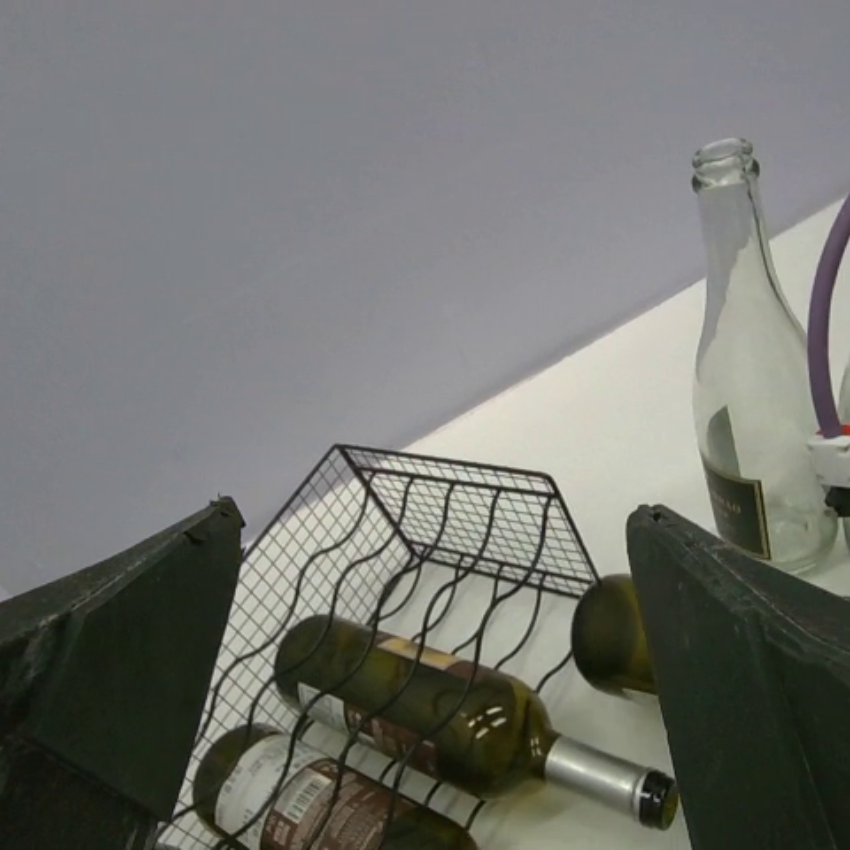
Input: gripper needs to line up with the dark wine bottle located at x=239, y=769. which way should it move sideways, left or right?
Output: Left.
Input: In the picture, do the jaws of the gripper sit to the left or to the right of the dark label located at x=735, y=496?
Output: Left.
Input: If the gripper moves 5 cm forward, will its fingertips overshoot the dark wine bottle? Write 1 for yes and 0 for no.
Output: 1
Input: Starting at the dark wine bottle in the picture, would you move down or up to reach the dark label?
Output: Up.
